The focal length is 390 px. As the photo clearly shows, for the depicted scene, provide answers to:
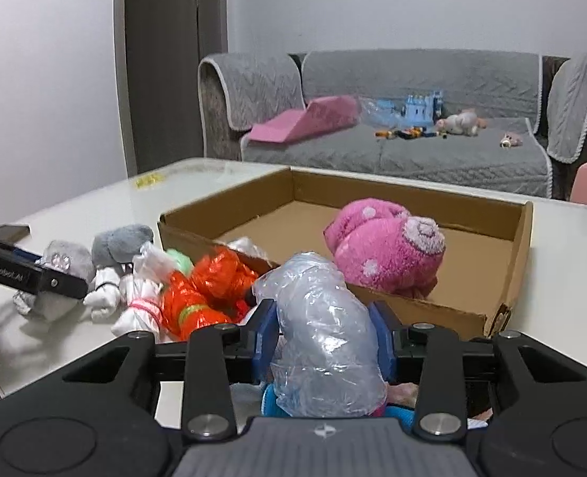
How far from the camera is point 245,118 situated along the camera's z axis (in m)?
1.54

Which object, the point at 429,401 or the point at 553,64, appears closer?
the point at 429,401

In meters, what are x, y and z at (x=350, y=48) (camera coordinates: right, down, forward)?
(0.275, -0.946, 1.783)

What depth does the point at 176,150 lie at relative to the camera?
2.44m

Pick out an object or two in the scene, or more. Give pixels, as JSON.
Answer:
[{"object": "cardboard box", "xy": [512, 260]}]

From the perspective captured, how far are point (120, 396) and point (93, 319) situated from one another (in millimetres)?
305

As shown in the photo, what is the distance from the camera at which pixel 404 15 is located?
1.58m

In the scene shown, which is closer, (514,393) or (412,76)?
(514,393)

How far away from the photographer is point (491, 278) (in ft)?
1.07

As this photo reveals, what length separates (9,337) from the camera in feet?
0.98

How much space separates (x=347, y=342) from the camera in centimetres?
11.4

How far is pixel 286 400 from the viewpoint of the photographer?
11.7cm

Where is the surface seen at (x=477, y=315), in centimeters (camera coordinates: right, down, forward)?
(10.0, 4.4, 19.5)

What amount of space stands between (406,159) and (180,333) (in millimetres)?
1057

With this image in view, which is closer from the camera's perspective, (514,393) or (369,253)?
(514,393)

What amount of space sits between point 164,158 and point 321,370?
8.603 ft

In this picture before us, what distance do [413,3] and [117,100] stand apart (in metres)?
1.44

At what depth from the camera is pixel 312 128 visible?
140.3 cm
